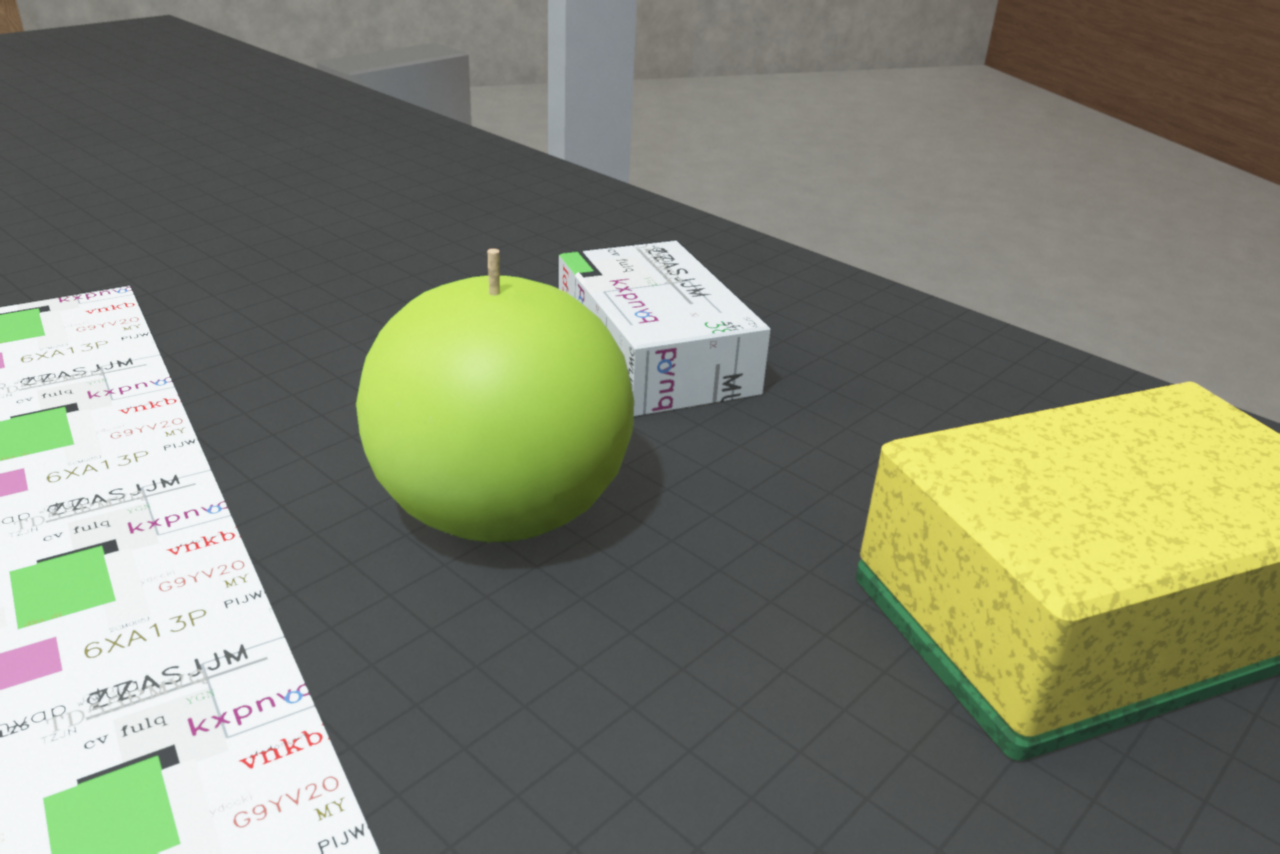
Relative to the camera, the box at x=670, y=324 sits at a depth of 30.6 cm.
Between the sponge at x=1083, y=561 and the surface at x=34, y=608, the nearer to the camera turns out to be the sponge at x=1083, y=561.
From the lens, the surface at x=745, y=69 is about 382.2 cm away.
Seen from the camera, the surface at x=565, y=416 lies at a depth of 22.4 cm.
